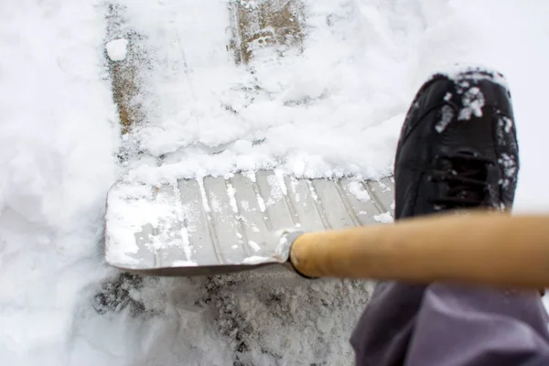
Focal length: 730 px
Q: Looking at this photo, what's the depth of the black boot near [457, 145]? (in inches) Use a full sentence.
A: The camera sees the black boot near [457, 145] at a depth of 28 in.
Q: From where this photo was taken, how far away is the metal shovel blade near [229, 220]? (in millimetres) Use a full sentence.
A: In this image, the depth of the metal shovel blade near [229, 220] is roughly 765 mm.
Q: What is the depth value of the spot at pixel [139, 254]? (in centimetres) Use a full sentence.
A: Seen from the camera, the spot at pixel [139, 254] lies at a depth of 72 cm.
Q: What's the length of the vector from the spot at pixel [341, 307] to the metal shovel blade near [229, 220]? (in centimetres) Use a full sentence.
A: The Euclidean distance from the spot at pixel [341, 307] to the metal shovel blade near [229, 220] measures 16 cm.
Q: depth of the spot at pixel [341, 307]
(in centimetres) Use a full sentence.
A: From the viewpoint of this photo, the spot at pixel [341, 307] is 79 cm away.
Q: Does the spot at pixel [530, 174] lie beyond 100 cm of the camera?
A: No.
